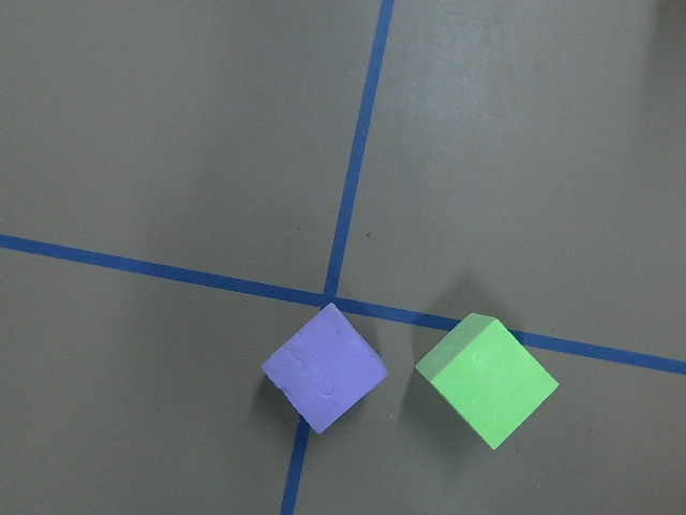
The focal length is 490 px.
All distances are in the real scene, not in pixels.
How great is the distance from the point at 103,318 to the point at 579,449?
1.236ft

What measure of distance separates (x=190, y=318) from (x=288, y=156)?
0.481ft

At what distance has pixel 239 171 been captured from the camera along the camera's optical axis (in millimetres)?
386

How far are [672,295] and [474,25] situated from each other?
262mm

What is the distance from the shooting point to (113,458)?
1.224 feet

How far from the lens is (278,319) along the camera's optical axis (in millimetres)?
380

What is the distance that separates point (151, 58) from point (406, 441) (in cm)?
35.8

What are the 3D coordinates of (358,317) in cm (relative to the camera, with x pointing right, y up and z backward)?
(1.2, -4.7, -38.0)

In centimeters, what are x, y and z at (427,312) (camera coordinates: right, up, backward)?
(6.5, -4.4, -38.1)

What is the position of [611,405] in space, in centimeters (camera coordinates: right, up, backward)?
(20.5, -11.4, -37.7)

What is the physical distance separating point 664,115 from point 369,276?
10.48 inches

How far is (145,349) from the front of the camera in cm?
37.8

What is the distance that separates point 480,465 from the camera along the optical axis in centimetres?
37.4

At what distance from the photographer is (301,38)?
1.287ft

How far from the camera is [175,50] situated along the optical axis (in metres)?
0.391

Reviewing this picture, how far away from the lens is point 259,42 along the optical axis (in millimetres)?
392

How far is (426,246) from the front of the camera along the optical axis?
384 mm

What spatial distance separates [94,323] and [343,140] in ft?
0.781
